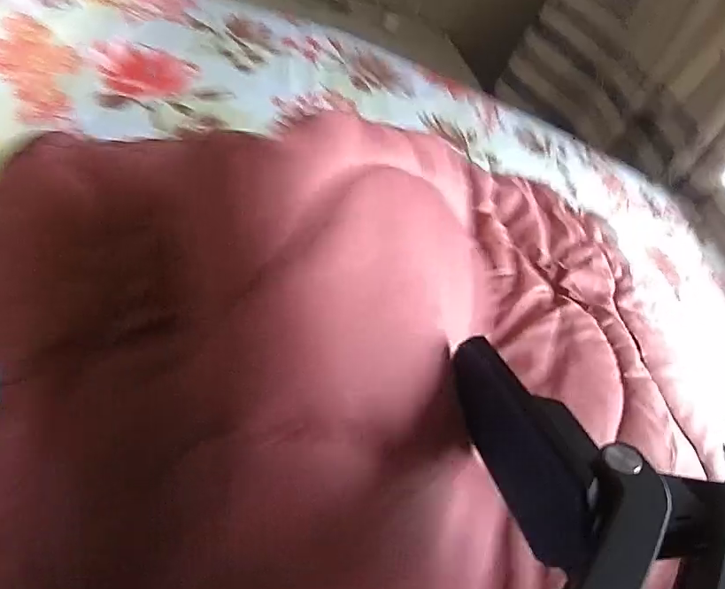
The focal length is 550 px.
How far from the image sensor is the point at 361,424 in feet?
0.337

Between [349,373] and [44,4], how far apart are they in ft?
1.123

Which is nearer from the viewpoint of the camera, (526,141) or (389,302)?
(389,302)

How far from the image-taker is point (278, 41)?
44.1cm

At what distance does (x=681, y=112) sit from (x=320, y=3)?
0.721 metres

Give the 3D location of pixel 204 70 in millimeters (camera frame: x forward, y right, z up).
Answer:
(361, -111, 163)

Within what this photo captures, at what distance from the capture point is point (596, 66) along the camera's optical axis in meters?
0.935

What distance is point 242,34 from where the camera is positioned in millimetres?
422

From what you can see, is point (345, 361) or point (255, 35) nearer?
point (345, 361)

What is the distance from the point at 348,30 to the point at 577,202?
0.632m

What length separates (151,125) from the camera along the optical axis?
29.6 cm

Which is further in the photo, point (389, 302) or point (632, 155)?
point (632, 155)

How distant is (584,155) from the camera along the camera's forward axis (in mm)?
617

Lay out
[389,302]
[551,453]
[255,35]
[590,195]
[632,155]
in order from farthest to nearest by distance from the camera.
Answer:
[632,155], [590,195], [255,35], [389,302], [551,453]

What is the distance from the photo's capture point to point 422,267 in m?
0.120

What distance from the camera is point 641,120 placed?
84.9 centimetres

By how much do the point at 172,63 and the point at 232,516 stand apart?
346 mm

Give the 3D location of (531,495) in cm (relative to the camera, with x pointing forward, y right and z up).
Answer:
(8.9, 3.1, -3.6)

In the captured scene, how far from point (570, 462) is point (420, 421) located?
35 mm

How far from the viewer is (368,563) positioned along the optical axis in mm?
95

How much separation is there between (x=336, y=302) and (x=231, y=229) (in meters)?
0.026

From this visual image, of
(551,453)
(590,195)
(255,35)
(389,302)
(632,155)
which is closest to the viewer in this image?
(551,453)

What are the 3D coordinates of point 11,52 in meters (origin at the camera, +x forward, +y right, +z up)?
(0.244, -0.199, 0.137)
